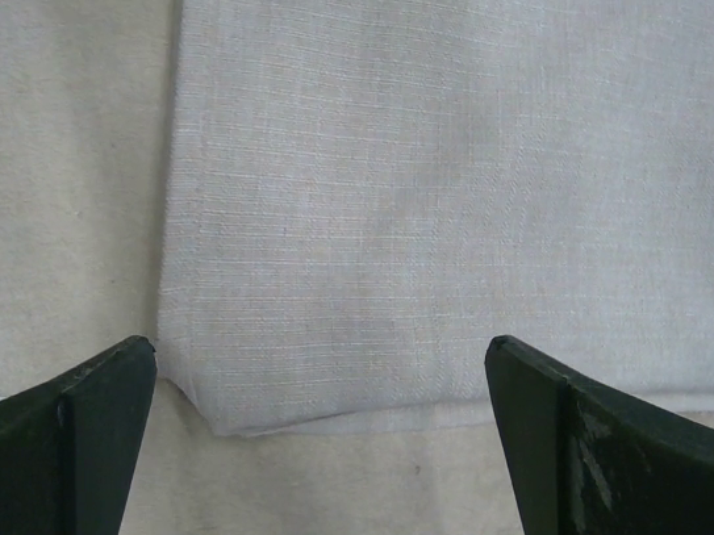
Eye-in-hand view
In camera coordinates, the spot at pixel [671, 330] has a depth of 24 centimeters.
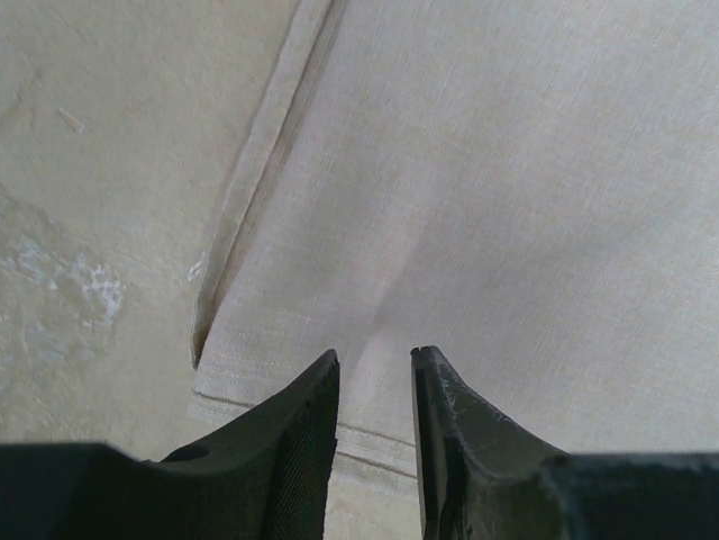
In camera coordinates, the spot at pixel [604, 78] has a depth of 16 centimeters.
